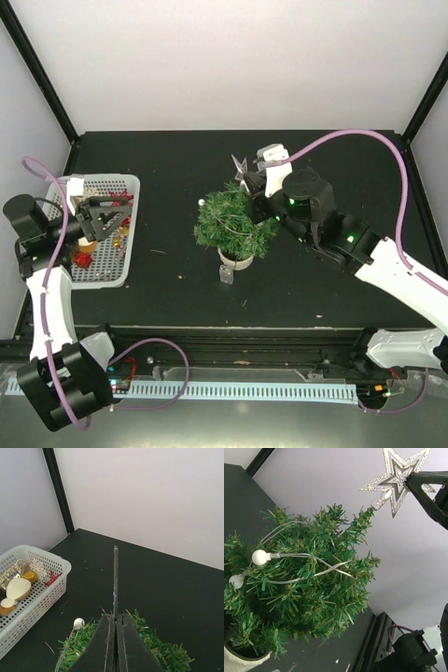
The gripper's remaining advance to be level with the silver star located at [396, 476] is 22.6 centimeters.
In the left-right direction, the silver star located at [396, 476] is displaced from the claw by 8.7 centimeters right.
